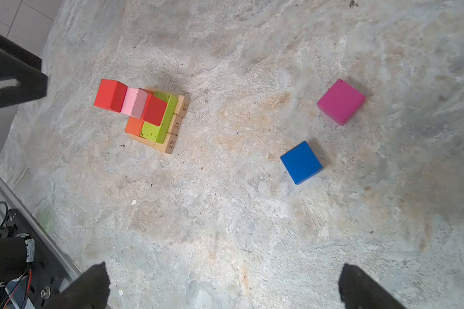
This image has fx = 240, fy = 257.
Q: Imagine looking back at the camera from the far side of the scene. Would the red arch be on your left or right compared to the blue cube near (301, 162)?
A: right
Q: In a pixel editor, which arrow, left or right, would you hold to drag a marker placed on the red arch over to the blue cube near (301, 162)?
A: right
